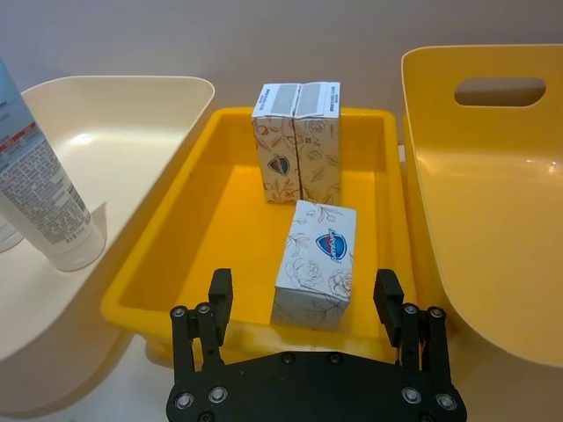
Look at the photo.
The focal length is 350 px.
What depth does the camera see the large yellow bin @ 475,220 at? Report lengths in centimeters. 32.2 centimeters
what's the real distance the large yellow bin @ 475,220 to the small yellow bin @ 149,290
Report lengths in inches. 11.4 inches
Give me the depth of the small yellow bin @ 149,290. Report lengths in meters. 0.236 meters
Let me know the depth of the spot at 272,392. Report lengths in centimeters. 10.9 centimeters
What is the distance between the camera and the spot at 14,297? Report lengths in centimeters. 29.7 centimeters
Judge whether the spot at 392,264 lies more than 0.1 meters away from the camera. yes
